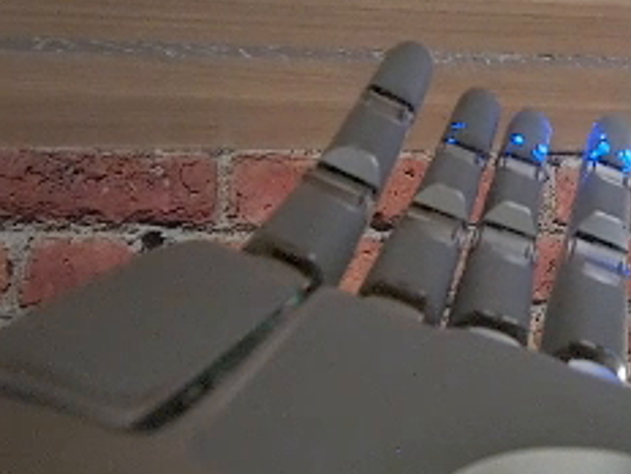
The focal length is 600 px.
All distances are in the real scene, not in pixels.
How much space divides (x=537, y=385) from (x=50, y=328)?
5.0cm

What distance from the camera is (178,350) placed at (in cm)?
7.3

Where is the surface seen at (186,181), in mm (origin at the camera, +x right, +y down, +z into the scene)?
(-102, -47, 605)

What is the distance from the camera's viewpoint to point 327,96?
0.405 m

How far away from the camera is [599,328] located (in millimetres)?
103

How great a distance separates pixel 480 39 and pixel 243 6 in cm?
10.4

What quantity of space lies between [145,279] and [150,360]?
1.2 centimetres

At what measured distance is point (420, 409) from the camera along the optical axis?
0.215 feet

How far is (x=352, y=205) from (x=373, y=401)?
0.181 ft

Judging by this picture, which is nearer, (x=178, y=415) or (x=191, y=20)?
(x=178, y=415)

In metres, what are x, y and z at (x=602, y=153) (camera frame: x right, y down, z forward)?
(0.063, -0.017, 0.124)

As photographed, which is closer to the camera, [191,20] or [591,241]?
[591,241]

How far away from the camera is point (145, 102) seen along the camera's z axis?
1.455ft

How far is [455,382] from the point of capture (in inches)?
2.65

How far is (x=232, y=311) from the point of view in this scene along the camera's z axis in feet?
0.253

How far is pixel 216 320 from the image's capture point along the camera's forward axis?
2.99 inches

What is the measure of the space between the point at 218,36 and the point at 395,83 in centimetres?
19.0

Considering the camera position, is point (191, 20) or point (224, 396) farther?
point (191, 20)

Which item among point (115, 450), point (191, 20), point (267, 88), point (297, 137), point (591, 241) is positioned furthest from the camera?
point (297, 137)

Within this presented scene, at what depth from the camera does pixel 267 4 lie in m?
0.271

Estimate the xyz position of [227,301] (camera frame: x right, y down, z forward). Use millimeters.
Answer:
(-9, 7, 78)

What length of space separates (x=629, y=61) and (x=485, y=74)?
0.084 metres

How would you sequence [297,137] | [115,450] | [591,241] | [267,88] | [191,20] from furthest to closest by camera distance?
[297,137]
[267,88]
[191,20]
[591,241]
[115,450]
